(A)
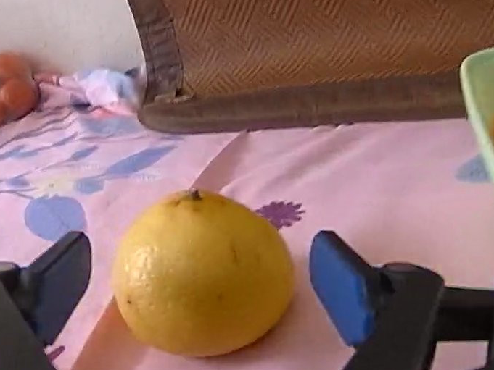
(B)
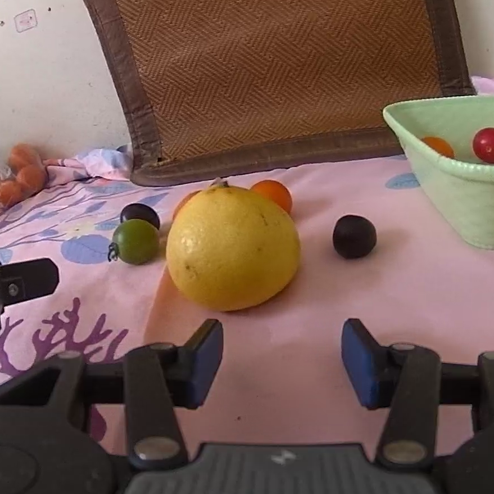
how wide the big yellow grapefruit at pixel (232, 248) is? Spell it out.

sixty-three millimetres

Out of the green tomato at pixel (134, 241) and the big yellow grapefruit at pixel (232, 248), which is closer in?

the big yellow grapefruit

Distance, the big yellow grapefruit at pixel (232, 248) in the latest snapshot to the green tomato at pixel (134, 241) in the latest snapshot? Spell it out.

ninety-eight millimetres

